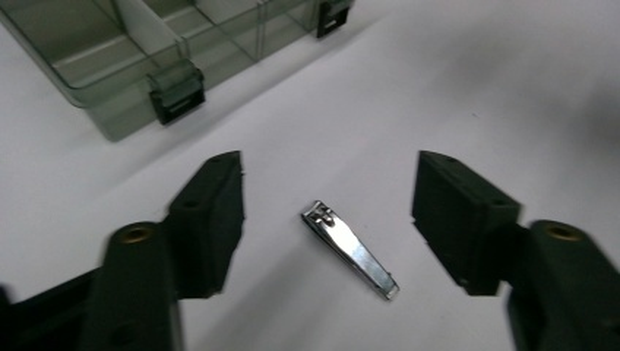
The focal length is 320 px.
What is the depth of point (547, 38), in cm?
27.4
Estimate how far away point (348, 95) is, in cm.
20.1
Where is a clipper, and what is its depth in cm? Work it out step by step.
Pixel: (351, 249)
Opposite edges: (311, 208), (395, 292)
Apparent span = sqrt((395 - 311)^2 + (292 - 208)^2) = 119 px
Actual span: about 5.5 cm
Distance from the camera = focal length * actual span / apparent span = 320 * 5.5 / 119 = 14.8 cm
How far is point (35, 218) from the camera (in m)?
0.14
